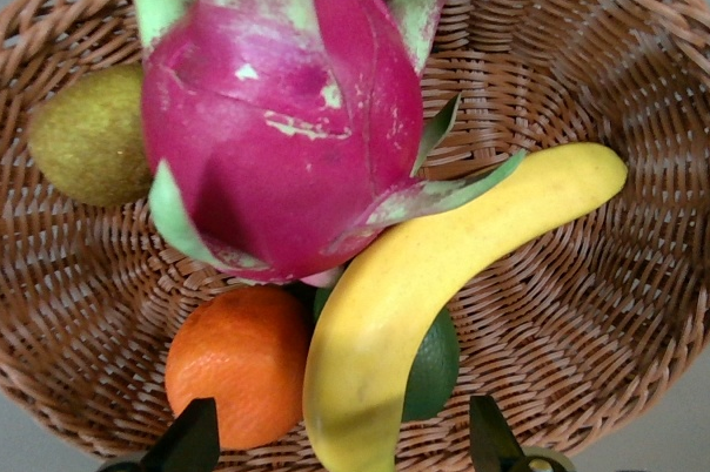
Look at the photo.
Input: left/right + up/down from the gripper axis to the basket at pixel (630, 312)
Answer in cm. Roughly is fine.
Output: To center the basket at pixel (630, 312) on the tool axis, the gripper moves 13 cm to the right and 2 cm up.
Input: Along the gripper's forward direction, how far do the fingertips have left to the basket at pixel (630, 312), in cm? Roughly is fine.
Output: 5 cm forward.
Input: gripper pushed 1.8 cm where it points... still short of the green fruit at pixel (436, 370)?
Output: Yep.
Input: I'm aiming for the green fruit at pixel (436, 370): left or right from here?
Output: That's right.
